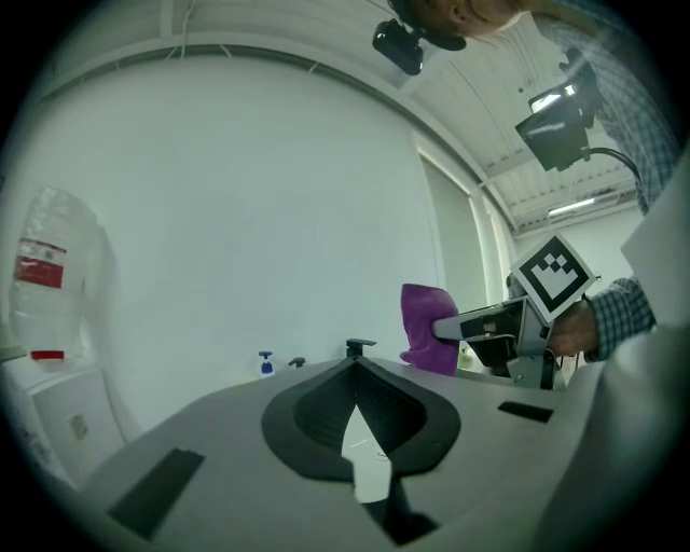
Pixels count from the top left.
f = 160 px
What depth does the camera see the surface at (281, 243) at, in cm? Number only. 53.2
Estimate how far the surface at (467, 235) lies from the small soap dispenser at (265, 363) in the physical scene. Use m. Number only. 2.177
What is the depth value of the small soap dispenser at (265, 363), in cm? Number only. 41.0
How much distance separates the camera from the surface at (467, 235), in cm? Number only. 164.4
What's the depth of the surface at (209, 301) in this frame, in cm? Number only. 39.9
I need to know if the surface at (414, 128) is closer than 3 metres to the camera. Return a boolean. True
